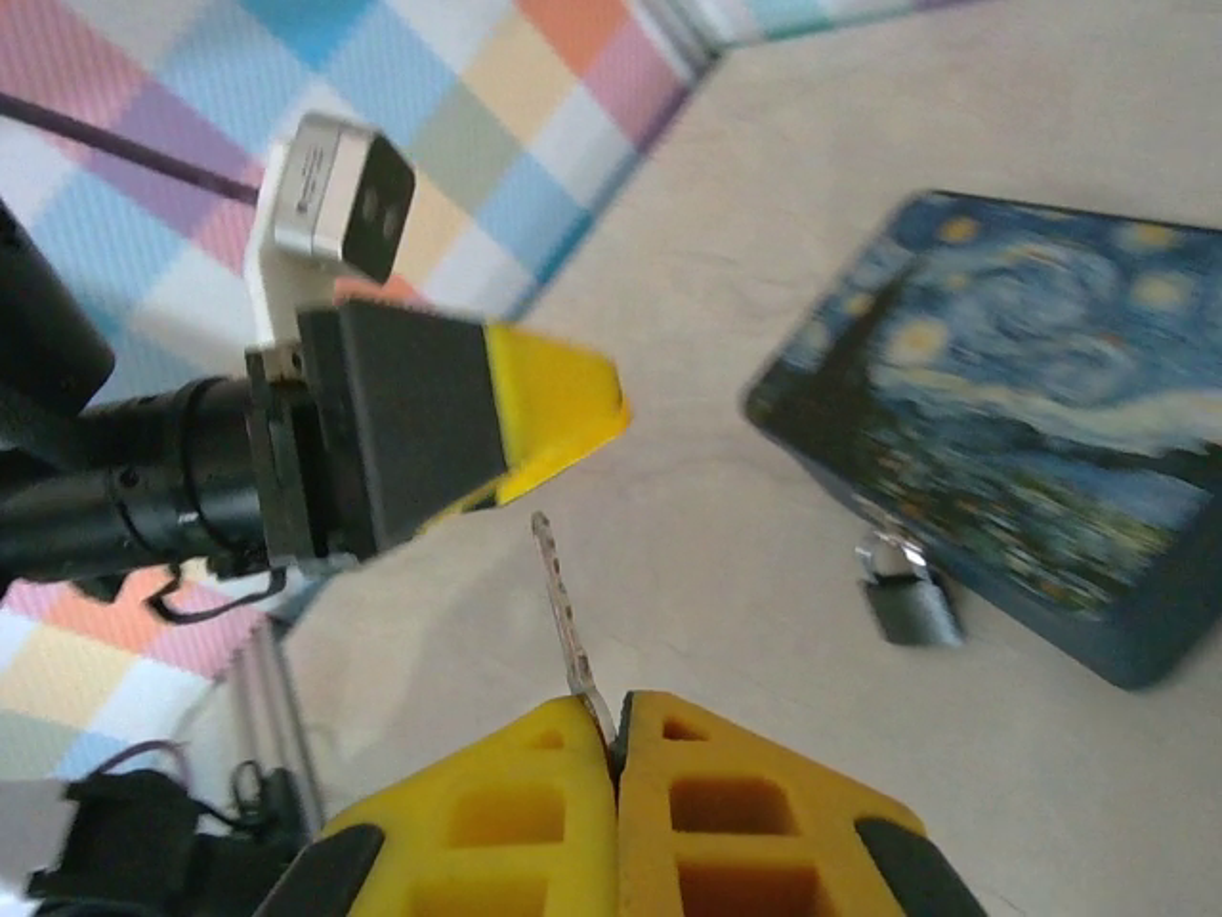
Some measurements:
For my lab report, what is the width of the padlock in m? 0.029
distance from camera to the padlock in m? 0.288
Need to know how long the padlock is before moving on. I need it in m. 0.048
